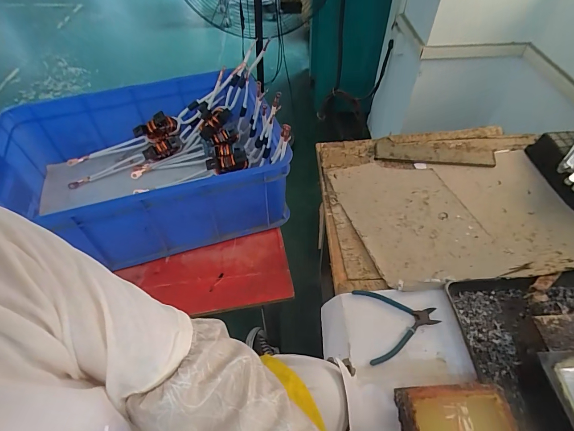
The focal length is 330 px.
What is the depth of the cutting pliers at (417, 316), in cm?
56.7
